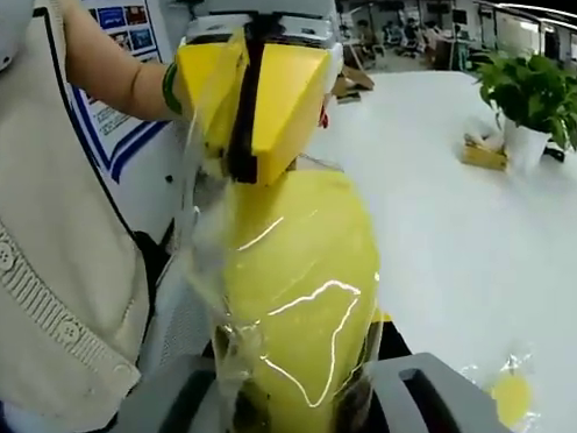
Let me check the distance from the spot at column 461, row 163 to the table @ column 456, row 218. The Euclidean distance from the spot at column 461, row 163 to the table @ column 456, row 218 measures 8.6 in.
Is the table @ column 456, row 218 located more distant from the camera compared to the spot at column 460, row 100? no
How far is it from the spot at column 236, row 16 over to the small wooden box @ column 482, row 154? The vector from the spot at column 236, row 16 to the small wooden box @ column 482, row 154 has a length of 25.2 in.
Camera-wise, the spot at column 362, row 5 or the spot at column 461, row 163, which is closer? Looking at the spot at column 362, row 5 and the spot at column 461, row 163, the camera sits closer to the spot at column 461, row 163.
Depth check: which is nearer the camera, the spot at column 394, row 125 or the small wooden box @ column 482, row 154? Of the spot at column 394, row 125 and the small wooden box @ column 482, row 154, the camera is closer to the small wooden box @ column 482, row 154.
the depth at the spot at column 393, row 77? Seen from the camera, the spot at column 393, row 77 lies at a depth of 50.3 in.
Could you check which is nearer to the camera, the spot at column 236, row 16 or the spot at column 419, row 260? Looking at the spot at column 236, row 16 and the spot at column 419, row 260, what sits nearer the lens is the spot at column 236, row 16.
